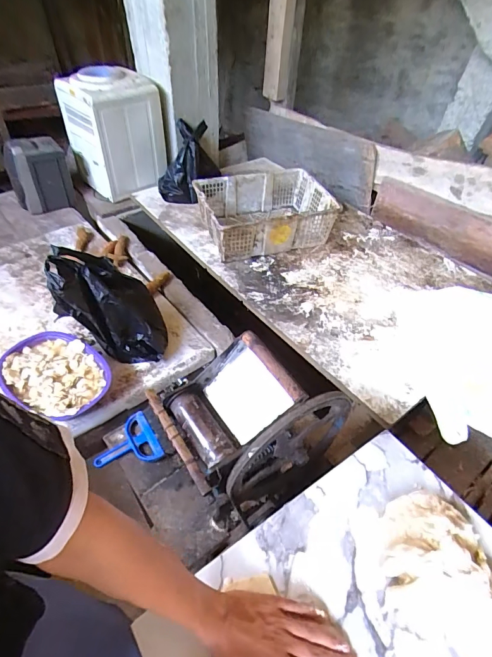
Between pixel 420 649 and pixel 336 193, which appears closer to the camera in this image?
pixel 420 649

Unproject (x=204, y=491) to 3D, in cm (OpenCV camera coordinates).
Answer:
(-6.5, 25.4, 59.5)

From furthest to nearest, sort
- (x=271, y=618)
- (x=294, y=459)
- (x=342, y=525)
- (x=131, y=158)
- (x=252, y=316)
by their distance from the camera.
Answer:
(x=131, y=158)
(x=252, y=316)
(x=294, y=459)
(x=342, y=525)
(x=271, y=618)

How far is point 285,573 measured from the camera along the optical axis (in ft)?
1.738

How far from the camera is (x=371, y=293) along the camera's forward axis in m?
1.286

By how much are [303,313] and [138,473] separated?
26.18 inches

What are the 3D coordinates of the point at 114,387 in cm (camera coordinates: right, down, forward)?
(-35.3, 15.8, 102.1)

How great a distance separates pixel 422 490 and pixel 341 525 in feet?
0.480

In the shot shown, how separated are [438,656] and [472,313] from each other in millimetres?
854

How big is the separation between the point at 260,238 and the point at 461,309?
2.207 feet

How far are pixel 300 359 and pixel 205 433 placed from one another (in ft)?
1.668

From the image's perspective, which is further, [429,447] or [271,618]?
[429,447]

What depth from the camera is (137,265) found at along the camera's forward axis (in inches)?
54.87

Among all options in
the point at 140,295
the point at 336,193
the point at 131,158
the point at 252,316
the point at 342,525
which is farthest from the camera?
the point at 336,193

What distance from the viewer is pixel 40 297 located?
1.241 metres

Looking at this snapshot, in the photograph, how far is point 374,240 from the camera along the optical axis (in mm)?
1538

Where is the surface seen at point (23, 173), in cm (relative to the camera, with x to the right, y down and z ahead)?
(-85.8, -59.5, 146.6)

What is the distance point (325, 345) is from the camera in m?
1.119

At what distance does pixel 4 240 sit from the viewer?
1.475m

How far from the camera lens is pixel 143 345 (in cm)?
105.3

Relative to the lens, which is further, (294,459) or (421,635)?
(294,459)

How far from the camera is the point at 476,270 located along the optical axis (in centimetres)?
142.4

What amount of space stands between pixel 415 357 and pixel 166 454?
730mm
